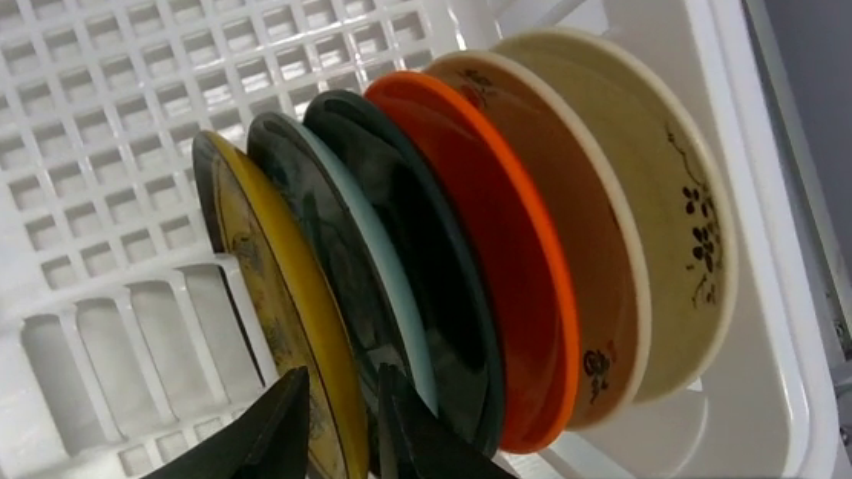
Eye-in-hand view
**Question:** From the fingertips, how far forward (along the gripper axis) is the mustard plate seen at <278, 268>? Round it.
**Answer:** Something like 0.04 m.

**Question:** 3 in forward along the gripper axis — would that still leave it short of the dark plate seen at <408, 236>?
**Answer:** no

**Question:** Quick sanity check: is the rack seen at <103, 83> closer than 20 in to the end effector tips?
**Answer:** yes

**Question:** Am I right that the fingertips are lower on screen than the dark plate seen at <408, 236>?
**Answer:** Yes.

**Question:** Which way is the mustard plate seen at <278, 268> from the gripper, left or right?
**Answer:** Left, I think.

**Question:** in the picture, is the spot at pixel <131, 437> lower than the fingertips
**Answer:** Yes.

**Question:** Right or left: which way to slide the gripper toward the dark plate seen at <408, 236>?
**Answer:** right

